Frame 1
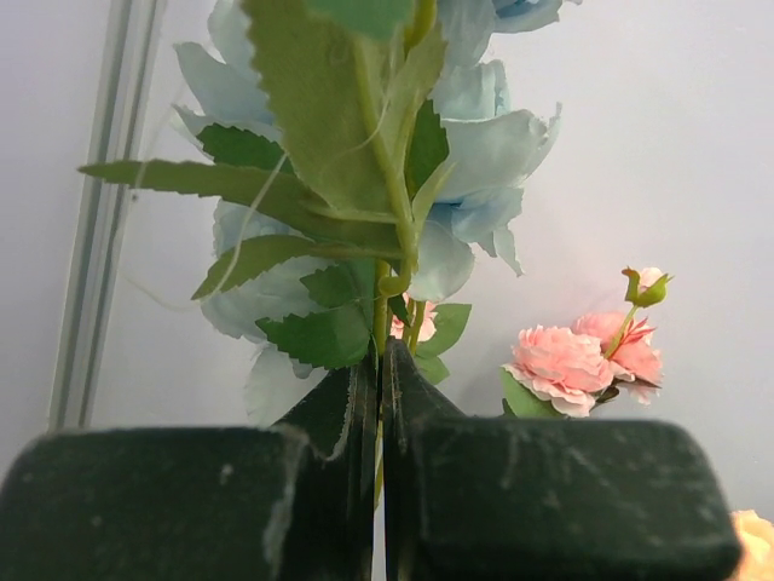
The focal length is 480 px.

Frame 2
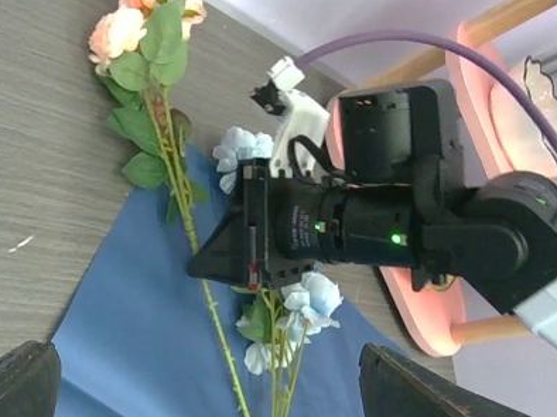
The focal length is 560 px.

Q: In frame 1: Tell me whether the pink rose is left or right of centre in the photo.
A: right
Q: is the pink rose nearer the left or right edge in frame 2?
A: left
